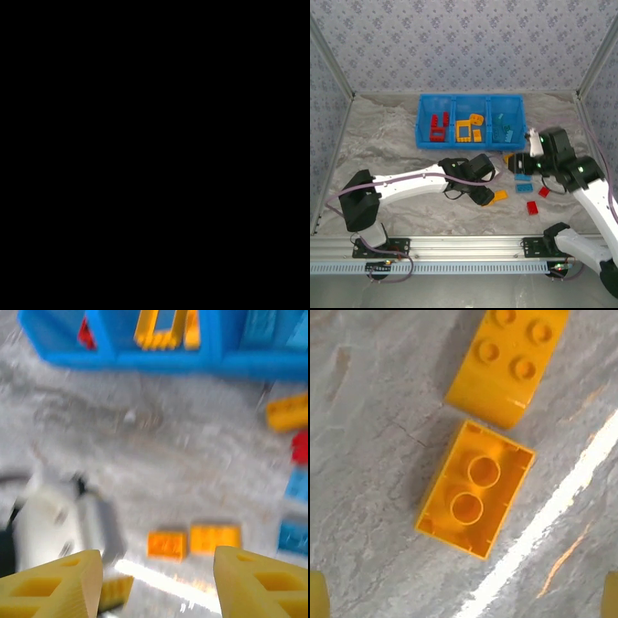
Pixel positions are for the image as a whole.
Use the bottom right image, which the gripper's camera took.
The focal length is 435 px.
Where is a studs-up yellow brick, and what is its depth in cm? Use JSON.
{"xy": [509, 348], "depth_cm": 17.4}
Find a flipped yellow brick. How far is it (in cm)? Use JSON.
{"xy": [476, 489], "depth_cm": 17.6}
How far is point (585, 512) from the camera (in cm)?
20.0
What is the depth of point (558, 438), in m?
0.197
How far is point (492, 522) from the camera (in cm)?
17.2
